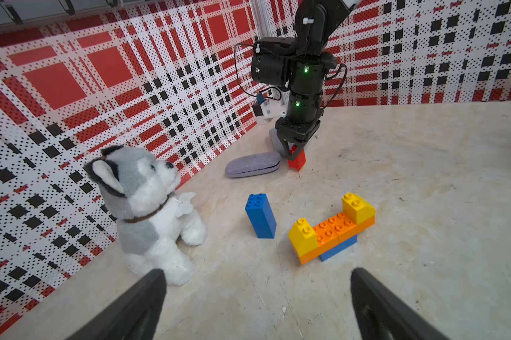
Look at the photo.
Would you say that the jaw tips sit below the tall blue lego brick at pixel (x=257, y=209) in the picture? Yes.
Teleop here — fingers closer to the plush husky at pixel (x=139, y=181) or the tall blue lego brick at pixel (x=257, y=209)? It's the tall blue lego brick that's closer.
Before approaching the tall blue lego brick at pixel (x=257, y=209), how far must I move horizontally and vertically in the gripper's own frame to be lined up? It's 0.003 m to the right and 0.111 m down in the gripper's frame.
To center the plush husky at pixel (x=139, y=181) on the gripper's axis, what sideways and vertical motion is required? To line the gripper up with the plush husky at pixel (x=139, y=181) in its own frame, it should move 0.174 m to the left and 0.057 m down.
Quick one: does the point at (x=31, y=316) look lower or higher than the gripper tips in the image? The point at (x=31, y=316) is lower in the image.
